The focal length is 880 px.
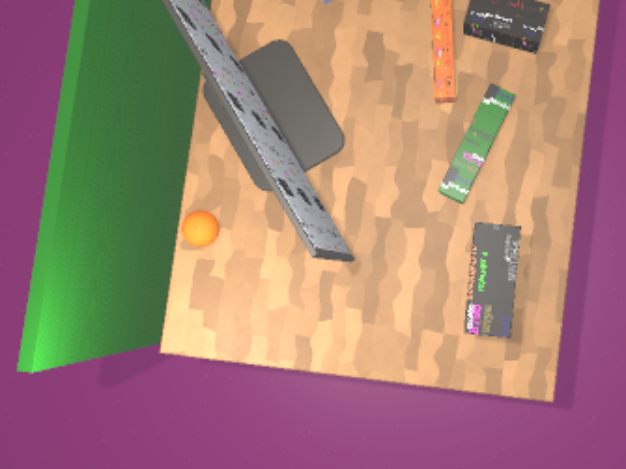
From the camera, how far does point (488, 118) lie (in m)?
1.413

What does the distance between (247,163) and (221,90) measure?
44.6 cm

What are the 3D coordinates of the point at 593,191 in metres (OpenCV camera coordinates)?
(0.692, -0.106, 2.107)

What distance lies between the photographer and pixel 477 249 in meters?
1.222

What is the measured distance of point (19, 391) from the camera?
2.326 metres

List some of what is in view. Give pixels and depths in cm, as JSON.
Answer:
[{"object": "monitor", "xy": [268, 75], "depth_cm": 150.9}, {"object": "box", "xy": [477, 142], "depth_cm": 141.5}]

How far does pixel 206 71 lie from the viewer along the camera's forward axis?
106.8cm

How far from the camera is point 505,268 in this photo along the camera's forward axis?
121.4 centimetres

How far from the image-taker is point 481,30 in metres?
1.409

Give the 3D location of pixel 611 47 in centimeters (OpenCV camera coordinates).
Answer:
(74.5, -46.9, 211.4)

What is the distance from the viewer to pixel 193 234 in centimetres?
147.2

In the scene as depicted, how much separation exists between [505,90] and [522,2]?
143 millimetres

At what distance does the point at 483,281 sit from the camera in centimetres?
121.8

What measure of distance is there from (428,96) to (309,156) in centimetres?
22.4
